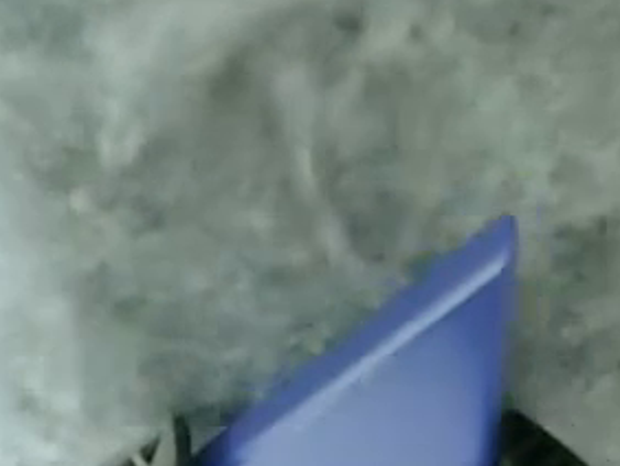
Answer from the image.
1. Where along the depth axis is the surface at (141, 264), counting from the camera? Reply in plain English.
Close to 109 mm.
2. what is distance between the surface at (484, 170) and the surface at (141, 264)
Reply in plain English.
It comes to 39 mm.
3. How far off is the surface at (128, 427) from the surface at (361, 278)? Reply in plain English.
Roughly 34 mm.
4. How far from the camera would you say the surface at (25, 152) is? Reply in plain English.
It's roughly 103 mm from the lens.
5. Distance, the surface at (25, 152) to the surface at (282, 104)? Reply in plain English.
My estimate is 27 mm.
6. camera to the surface at (282, 104) distance pls
Reply in plain English.
Around 102 mm.
7. Tell me how far into the scene the surface at (484, 170) sits, measured from the camera. Reply in plain English.
About 106 mm from the camera.
